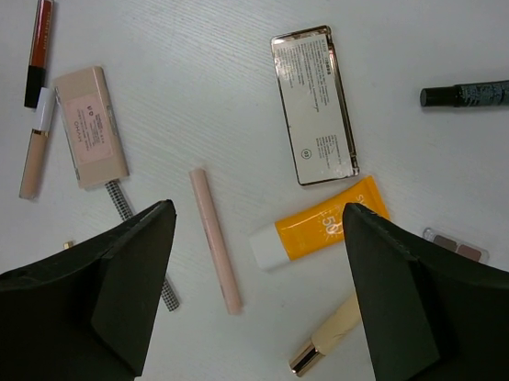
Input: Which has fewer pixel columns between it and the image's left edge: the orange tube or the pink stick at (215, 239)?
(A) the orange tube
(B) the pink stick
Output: B
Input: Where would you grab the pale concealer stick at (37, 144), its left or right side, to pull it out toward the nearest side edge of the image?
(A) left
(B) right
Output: A
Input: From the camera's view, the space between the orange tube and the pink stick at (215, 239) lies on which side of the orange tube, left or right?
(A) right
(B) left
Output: B
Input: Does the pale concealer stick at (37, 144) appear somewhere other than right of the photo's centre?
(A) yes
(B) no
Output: A
